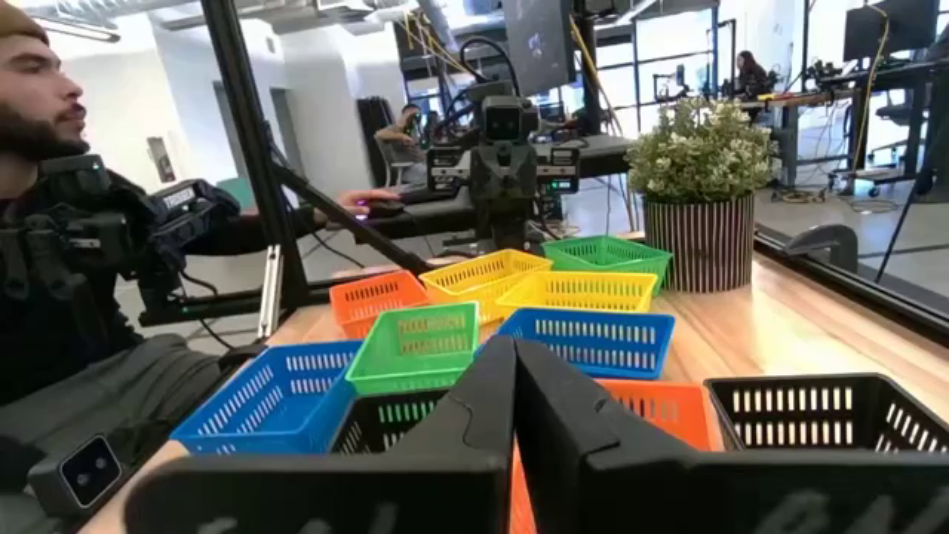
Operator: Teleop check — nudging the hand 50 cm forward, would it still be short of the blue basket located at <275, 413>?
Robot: No
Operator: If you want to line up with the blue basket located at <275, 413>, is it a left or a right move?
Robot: left
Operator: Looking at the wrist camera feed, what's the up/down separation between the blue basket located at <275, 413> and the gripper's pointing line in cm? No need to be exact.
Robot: 25 down
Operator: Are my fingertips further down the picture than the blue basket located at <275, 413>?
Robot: No
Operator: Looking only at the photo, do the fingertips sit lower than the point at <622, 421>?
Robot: No
